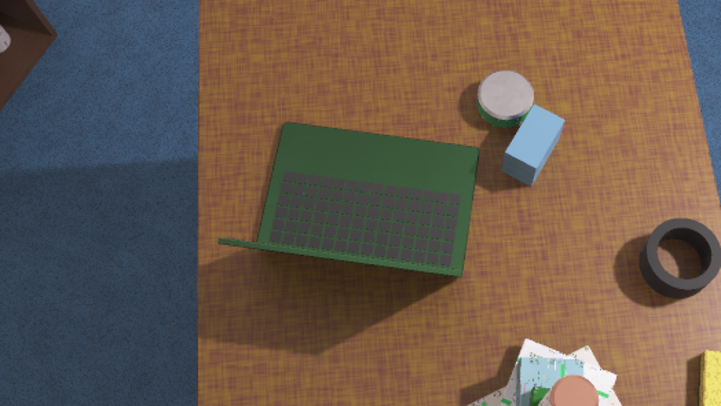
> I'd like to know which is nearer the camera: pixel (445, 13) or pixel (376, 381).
Pixel (376, 381)
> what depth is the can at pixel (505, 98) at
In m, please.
Approx. 1.27 m
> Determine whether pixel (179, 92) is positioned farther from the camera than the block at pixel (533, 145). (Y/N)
Y
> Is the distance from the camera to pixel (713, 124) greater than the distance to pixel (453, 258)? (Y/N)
Y
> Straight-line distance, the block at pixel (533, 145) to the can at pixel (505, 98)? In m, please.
Approx. 0.10 m
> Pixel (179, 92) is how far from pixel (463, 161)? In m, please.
Approx. 1.33 m
